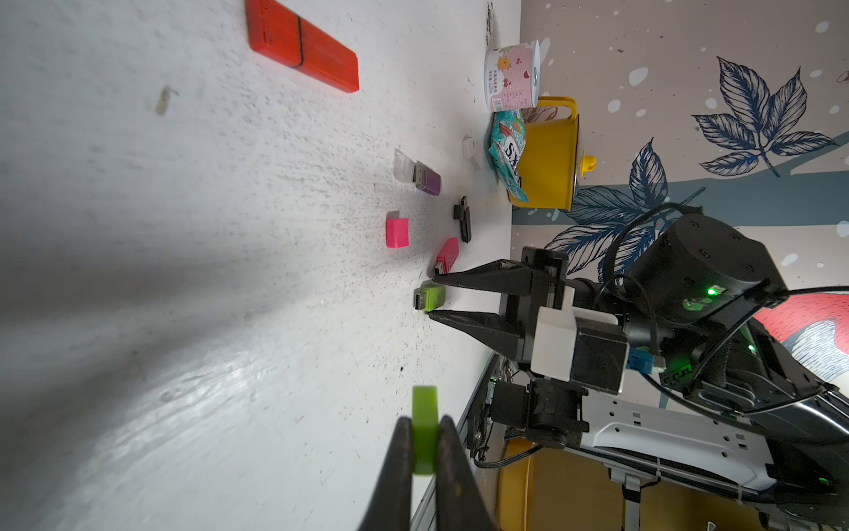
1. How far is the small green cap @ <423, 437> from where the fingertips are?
roughly 0.9 cm
